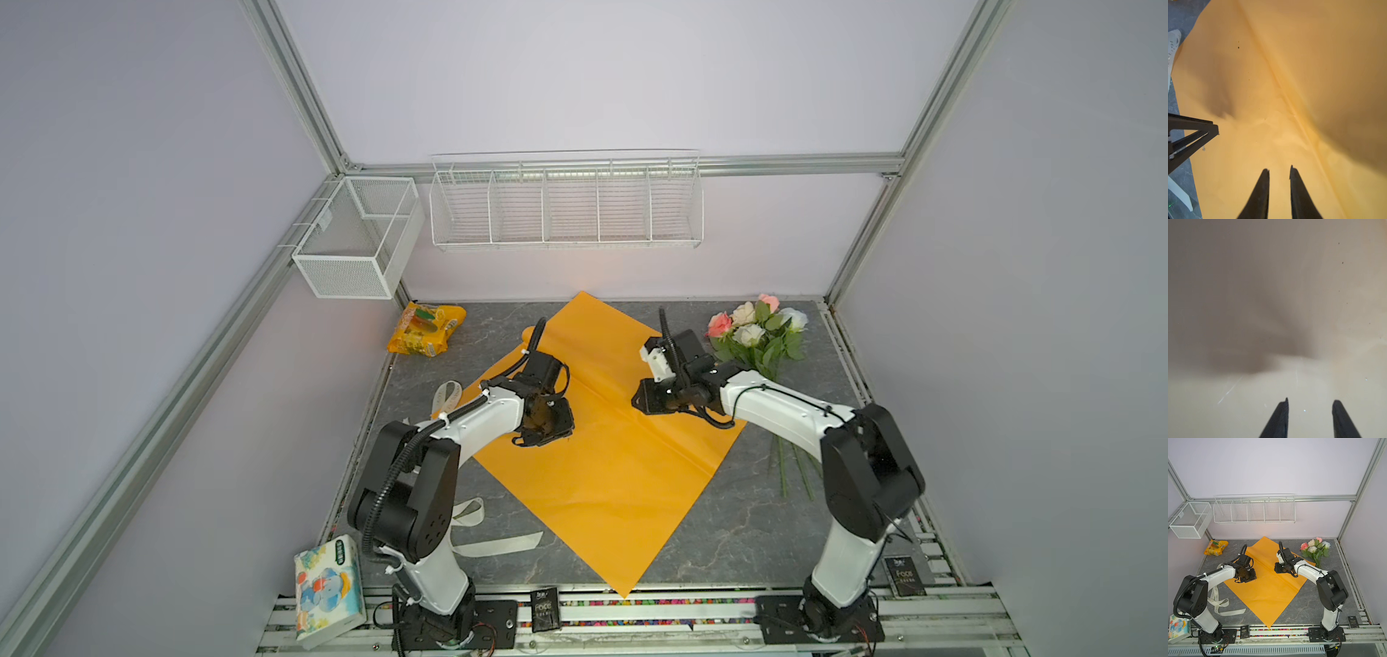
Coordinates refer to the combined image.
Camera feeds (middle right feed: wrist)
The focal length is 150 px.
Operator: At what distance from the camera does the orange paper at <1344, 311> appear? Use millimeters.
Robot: 116 mm
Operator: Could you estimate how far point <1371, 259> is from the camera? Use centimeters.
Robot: 10.7 cm
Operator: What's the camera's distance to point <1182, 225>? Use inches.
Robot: 3.7 in
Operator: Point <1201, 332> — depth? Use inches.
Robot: 4.3 in
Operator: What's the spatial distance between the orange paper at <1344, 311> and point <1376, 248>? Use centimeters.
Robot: 5.3 cm
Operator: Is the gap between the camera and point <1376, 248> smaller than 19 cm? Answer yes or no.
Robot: yes
